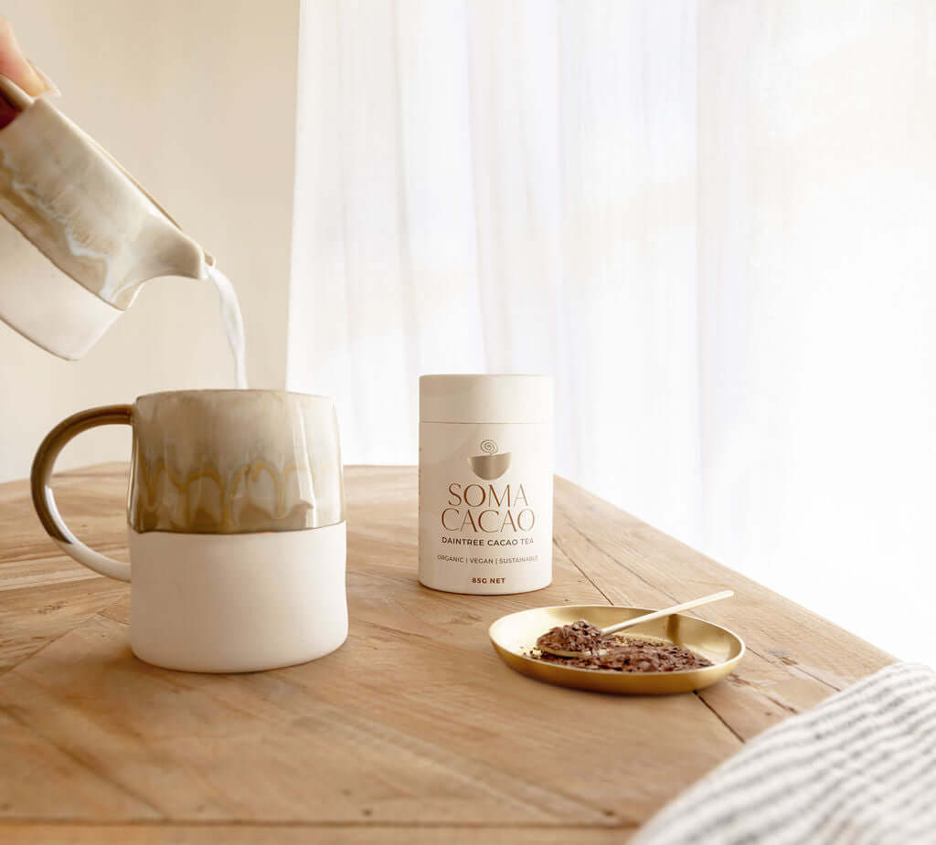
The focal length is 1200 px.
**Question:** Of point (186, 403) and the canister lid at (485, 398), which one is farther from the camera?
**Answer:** the canister lid at (485, 398)

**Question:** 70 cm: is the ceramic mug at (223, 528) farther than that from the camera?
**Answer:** no

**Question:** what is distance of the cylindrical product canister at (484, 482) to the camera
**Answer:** 61.8 cm

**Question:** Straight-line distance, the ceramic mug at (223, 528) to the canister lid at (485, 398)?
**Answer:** 18.2 cm

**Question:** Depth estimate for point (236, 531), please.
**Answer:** 48.4 cm

